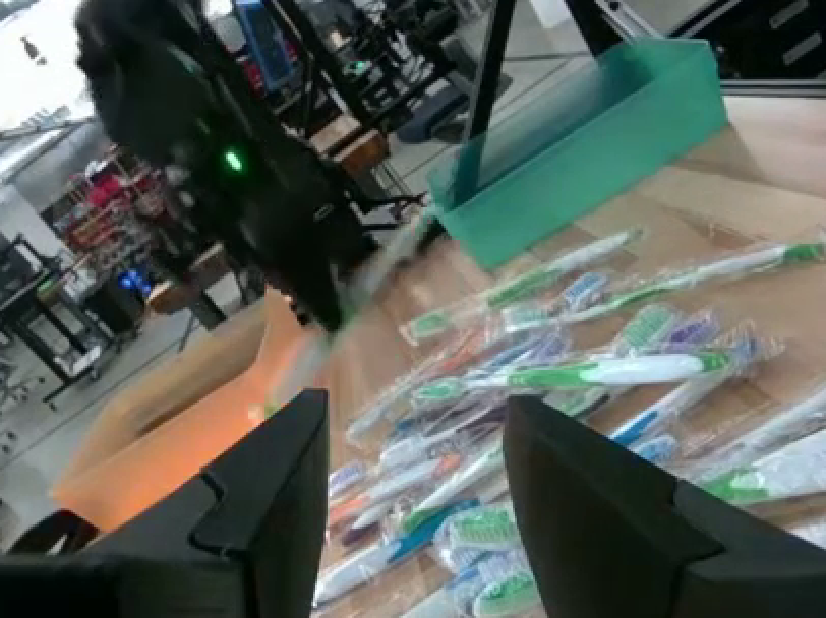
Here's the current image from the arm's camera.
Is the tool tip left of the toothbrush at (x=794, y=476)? yes
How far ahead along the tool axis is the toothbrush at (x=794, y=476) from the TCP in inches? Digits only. 4.6
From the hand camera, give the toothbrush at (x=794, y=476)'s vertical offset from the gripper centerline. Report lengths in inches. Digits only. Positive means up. -3.3
